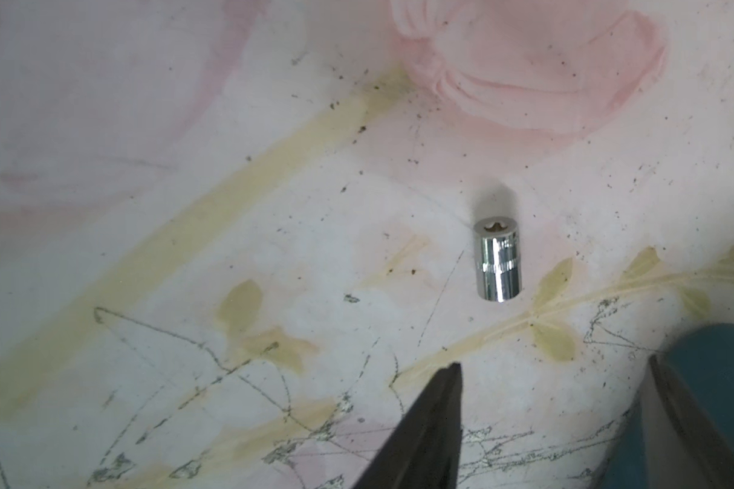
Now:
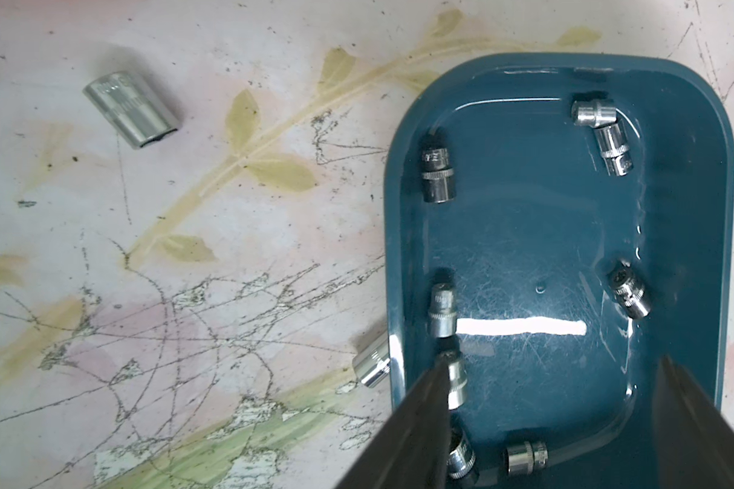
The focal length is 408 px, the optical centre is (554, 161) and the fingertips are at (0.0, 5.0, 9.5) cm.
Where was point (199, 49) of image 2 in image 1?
[558, 211]
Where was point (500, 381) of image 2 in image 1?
out of view
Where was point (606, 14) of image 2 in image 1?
out of view
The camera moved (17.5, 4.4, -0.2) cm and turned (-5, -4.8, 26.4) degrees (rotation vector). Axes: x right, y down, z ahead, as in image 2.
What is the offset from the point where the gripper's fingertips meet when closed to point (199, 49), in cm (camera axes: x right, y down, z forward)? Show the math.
Same point in image 1: (558, 211)
Lens distortion: small
Without the rotation = (558, 211) rotated by (5, 4.8, -26.4) degrees = (605, 162)
Shift in x = 605 - 199 = 406 px
Pixels from centre = 605 - 554 = 51 px
Depth = (focal length × move right - pixels from centre × move ahead) / shift = (408 × 17.5 - 51 × (-0.2)) / 406 = (7140 - (-10.2)) / 406 = 7150.2 / 406 = 17.6 cm
Right of the camera ≈ -15.3 cm
Down from the camera ≈ -4.5 cm
Offset = (right, down, depth) - fingertips = (-15.3, -4.5, 17.6) - (0.0, 5.0, 9.5) = (-15.3, -9.5, 8.1) cm
Between the fingers? no
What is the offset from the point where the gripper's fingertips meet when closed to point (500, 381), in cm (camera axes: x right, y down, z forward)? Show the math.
Same point in image 1: out of view, so can't triangulate
Estimated depth ≈ 24.7 cm
Right of the camera ≈ -3.2 cm
Down from the camera ≈ 12.5 cm
Offset = (right, down, depth) - fingertips = (-3.2, 12.5, 24.7) - (0.0, 5.0, 9.5) = (-3.2, 7.5, 15.2) cm
Between the fingers? no
